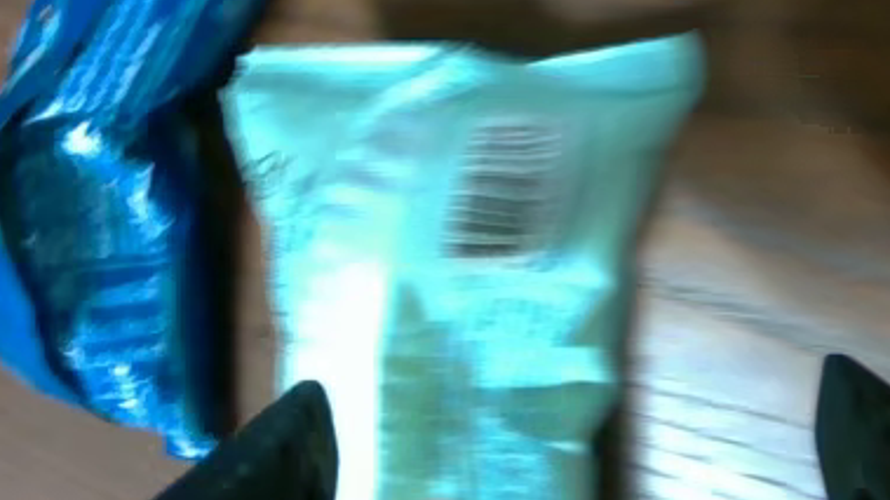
<question>How far away does the small barcode at (501, 219) sit from the point where this was shot in cm? Return JSON.</question>
<answer>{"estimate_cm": 12}</answer>
<question>Along whichever side is longest, how long is the small barcode at (501, 219) in cm? Return JSON.</question>
<answer>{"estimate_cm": 2}</answer>
<question>What's the distance from my viewpoint to the green packet in cm? Return JSON.</question>
<answer>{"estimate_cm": 12}</answer>
